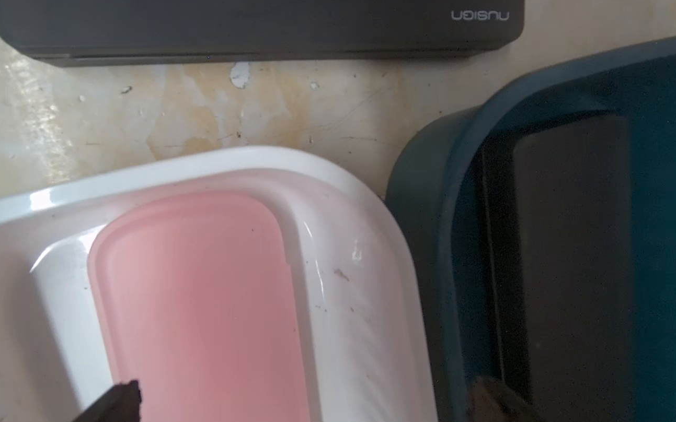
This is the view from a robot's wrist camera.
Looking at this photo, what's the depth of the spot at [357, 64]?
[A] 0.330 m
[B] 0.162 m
[B]
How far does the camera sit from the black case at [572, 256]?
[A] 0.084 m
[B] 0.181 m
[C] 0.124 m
[B]
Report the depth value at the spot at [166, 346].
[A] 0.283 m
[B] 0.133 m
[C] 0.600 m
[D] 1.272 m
[B]
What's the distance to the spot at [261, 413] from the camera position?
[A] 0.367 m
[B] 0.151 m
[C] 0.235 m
[B]
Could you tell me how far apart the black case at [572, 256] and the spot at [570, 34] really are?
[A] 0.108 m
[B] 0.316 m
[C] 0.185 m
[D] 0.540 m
[A]
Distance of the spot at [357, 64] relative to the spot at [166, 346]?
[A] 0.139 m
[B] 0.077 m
[A]
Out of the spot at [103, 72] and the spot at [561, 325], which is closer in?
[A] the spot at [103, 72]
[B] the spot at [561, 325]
[A]
